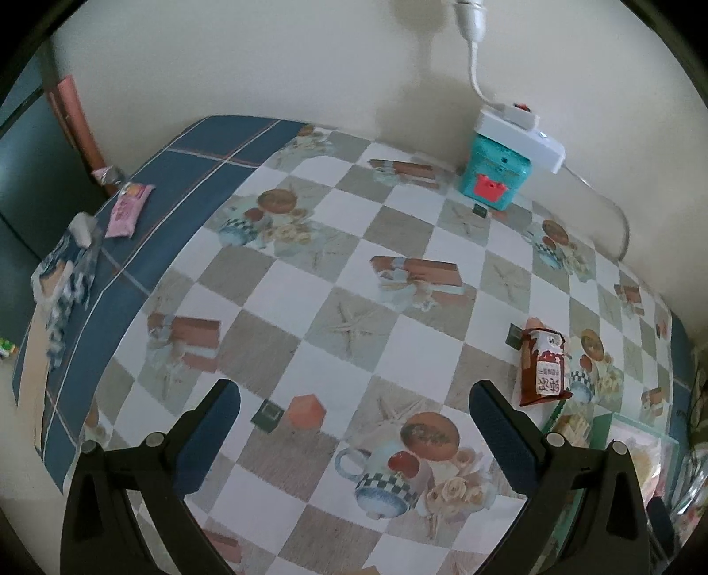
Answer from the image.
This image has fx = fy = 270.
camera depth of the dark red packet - 202 mm
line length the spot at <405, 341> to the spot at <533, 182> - 323 mm
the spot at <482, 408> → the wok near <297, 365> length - wok not found
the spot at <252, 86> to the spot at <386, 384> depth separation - 137 mm
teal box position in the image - <494, 176>
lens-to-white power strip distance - 220 mm
